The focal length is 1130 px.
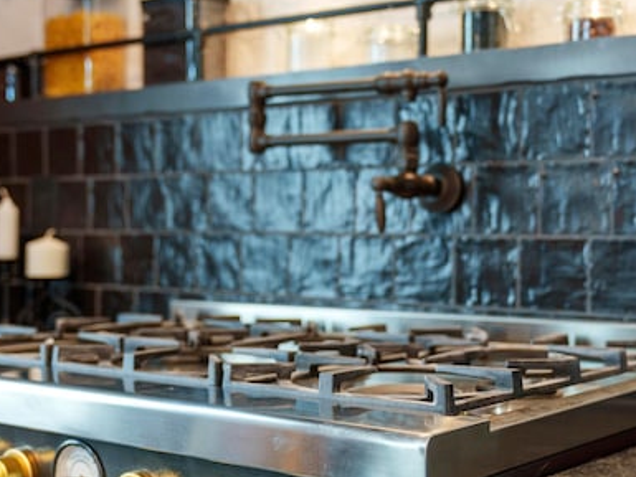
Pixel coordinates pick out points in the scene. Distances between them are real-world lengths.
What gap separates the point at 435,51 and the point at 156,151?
63 centimetres

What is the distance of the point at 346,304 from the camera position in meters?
2.02

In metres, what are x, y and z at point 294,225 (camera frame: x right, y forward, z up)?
(-0.04, 2.10, 0.02)

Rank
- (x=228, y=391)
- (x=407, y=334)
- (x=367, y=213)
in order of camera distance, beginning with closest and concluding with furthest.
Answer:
(x=228, y=391)
(x=407, y=334)
(x=367, y=213)

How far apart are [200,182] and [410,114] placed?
50 centimetres

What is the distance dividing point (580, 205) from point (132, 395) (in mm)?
822

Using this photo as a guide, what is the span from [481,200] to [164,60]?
2.63 ft

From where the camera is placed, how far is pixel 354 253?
2.02 m

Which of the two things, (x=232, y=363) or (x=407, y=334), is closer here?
(x=232, y=363)

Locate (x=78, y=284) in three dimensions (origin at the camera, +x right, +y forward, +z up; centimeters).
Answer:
(-53, 247, -10)

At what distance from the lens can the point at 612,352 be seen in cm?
147

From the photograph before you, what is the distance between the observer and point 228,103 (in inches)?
85.2

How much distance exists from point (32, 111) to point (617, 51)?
4.49ft

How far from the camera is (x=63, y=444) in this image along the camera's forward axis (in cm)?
134

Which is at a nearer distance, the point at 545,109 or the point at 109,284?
the point at 545,109

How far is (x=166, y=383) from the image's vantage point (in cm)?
133

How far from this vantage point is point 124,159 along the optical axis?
7.79ft

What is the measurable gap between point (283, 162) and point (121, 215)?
1.49 feet

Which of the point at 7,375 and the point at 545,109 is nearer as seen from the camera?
the point at 7,375

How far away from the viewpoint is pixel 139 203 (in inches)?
92.6

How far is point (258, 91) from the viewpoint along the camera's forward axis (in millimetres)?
2027

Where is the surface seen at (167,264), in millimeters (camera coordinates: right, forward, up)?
(-309, 2306, -54)

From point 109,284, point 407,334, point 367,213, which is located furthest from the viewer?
point 109,284
